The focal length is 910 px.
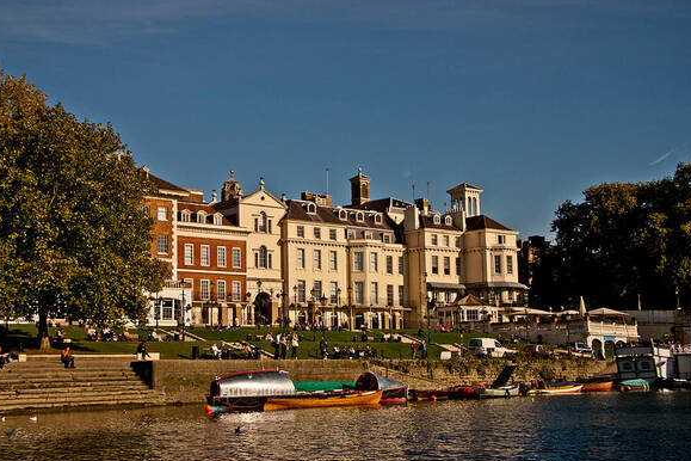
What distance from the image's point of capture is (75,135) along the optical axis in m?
49.2

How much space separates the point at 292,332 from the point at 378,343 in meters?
7.24

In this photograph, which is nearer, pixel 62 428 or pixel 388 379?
pixel 62 428

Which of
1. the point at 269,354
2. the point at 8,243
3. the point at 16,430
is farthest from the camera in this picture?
the point at 269,354

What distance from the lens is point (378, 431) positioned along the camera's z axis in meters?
35.8

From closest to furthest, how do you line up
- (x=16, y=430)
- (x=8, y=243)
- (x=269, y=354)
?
(x=16, y=430) → (x=8, y=243) → (x=269, y=354)

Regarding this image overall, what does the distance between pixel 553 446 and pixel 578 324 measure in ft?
162

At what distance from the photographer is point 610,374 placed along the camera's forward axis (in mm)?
70891

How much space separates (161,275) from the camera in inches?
2083

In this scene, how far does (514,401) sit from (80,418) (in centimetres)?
2539

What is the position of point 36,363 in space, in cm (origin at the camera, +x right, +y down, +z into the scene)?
(-1484, 639, 4384)

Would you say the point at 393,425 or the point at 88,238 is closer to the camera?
the point at 393,425

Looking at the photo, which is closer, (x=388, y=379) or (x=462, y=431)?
(x=462, y=431)

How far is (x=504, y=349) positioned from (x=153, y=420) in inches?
1381

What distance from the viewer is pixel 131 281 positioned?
1926 inches

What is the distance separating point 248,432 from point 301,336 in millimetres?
32503

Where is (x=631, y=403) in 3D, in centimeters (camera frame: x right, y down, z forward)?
(1595, 961, 5086)

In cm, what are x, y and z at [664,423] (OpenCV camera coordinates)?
(1365, 825, 3911)

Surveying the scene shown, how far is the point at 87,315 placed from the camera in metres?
47.9

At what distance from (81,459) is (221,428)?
9332 millimetres

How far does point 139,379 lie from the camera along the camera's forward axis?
4581cm

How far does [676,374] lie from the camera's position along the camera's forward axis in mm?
70200

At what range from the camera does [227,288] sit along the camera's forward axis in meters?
78.6
